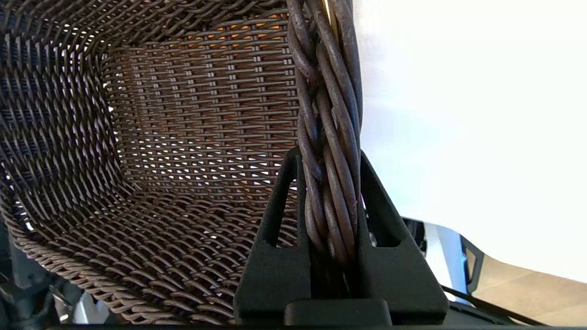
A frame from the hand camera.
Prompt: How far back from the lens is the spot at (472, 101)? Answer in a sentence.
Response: The spot at (472, 101) lies at roughly 33.2 centimetres from the camera.

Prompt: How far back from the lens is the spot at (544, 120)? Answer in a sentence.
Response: The spot at (544, 120) lies at roughly 30.3 centimetres from the camera.

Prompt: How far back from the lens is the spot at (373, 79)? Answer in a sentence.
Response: The spot at (373, 79) lies at roughly 38.0 centimetres from the camera.

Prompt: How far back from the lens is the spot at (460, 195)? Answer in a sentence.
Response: The spot at (460, 195) lies at roughly 35.8 centimetres from the camera.

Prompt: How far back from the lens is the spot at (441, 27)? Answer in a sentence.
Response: The spot at (441, 27) lies at roughly 33.1 centimetres from the camera.

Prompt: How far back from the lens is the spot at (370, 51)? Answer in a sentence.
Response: The spot at (370, 51) lies at roughly 37.4 centimetres from the camera.

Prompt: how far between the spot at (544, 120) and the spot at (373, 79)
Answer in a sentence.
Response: The real-world distance between the spot at (544, 120) and the spot at (373, 79) is approximately 18.6 centimetres.

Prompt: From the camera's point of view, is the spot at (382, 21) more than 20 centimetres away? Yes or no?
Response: Yes.

